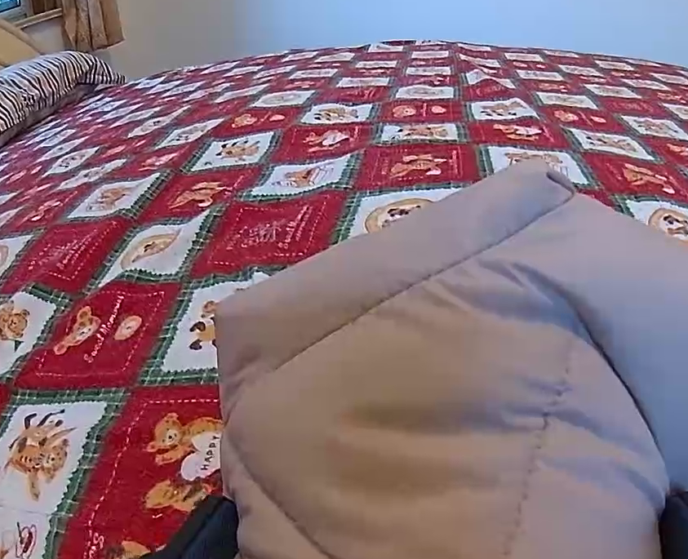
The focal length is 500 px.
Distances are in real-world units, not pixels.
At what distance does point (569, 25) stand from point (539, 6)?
0.14 meters

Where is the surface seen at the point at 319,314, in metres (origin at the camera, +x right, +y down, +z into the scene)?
(-0.005, 0.007, 0.100)

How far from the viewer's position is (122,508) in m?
0.18

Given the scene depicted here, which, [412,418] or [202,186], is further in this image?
[202,186]

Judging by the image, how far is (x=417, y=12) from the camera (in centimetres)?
179.3

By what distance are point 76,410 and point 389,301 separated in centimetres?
21.8

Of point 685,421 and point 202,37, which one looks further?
point 202,37

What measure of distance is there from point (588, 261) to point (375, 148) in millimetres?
391

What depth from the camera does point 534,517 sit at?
7.3 centimetres

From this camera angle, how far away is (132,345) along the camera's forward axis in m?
0.28

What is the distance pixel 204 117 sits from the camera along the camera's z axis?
662 mm

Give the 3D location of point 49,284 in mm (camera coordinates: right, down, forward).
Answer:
(-228, -5, 338)

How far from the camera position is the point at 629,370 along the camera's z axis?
0.08 m

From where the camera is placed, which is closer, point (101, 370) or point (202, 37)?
point (101, 370)

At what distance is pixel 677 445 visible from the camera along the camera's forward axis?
0.270 feet

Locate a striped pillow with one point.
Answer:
(3, 110)

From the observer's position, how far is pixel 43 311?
314 mm

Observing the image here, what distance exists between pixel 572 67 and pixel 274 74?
0.56 m
